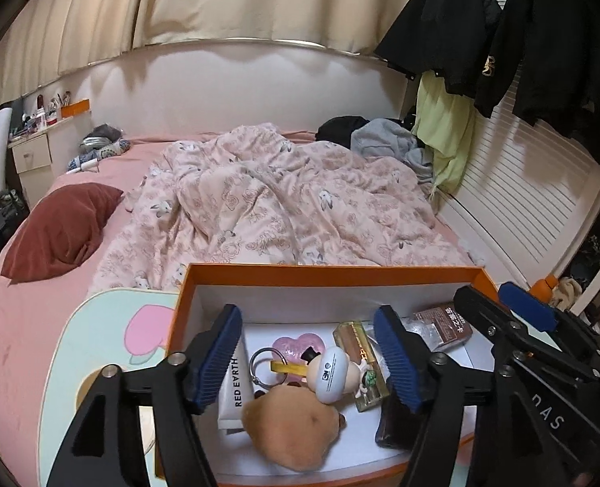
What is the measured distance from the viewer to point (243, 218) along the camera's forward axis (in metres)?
0.478

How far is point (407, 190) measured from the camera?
0.869m

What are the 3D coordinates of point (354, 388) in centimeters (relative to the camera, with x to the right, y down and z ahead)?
(3.3, 8.9, 13.0)

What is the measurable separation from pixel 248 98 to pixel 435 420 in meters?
1.385

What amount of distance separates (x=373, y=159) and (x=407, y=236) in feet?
1.949

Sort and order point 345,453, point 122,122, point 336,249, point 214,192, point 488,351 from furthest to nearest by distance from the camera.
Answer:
point 122,122, point 336,249, point 214,192, point 488,351, point 345,453

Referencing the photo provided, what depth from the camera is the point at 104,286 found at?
1.184 feet

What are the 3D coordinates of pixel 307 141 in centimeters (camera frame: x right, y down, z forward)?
(3.6, -54.7, 123.9)

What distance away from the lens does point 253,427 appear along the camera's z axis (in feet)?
0.347

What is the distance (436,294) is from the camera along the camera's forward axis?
0.198 meters

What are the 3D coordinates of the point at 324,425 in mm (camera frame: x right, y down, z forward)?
(13, 103, 112)

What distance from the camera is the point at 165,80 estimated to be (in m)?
0.959

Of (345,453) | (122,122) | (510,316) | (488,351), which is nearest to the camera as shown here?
(510,316)

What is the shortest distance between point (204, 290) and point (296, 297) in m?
0.065

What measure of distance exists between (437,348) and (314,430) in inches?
4.85

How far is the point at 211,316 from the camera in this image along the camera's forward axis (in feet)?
0.575

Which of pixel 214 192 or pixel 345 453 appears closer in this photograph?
pixel 345 453

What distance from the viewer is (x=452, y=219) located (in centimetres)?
90.4

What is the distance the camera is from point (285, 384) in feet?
0.448

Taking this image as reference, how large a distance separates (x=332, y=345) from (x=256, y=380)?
0.067 meters

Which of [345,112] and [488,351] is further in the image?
[345,112]

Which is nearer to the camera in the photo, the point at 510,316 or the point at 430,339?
the point at 510,316

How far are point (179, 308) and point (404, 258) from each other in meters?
0.582
